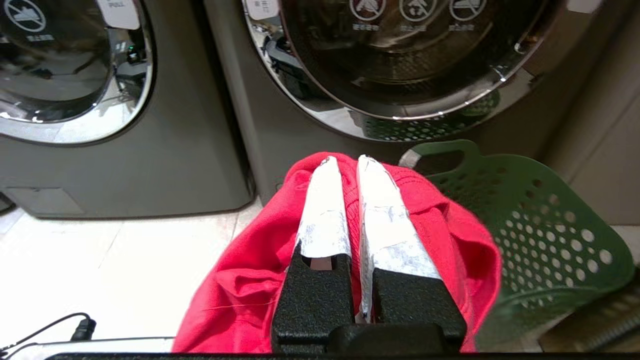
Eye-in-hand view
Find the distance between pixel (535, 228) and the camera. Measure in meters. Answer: ~0.624 m
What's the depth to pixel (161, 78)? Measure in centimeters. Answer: ~61.9 cm
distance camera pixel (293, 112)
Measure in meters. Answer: ~0.643 m
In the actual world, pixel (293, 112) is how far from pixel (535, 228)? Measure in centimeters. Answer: ~52.0 cm
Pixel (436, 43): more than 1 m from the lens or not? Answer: no
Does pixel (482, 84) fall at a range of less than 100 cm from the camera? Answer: yes
